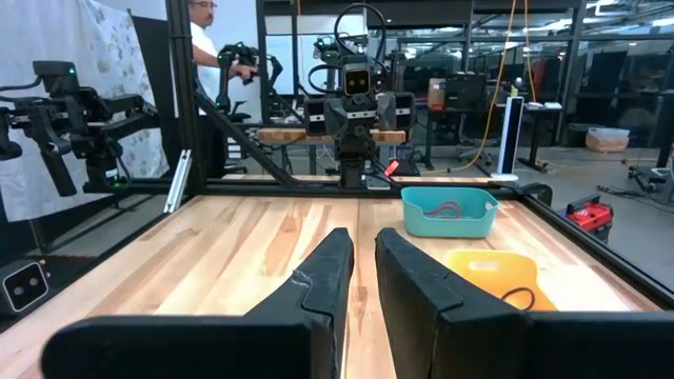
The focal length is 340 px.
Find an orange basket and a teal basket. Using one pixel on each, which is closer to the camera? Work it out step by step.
Orange basket: pixel (501, 272), depth ≈ 39.7 cm
Teal basket: pixel (461, 231), depth ≈ 55.6 cm
Comparison: 39.7 < 55.6
Closer: orange basket
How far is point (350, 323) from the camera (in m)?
0.370
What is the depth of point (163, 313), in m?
0.387
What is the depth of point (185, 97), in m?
0.724
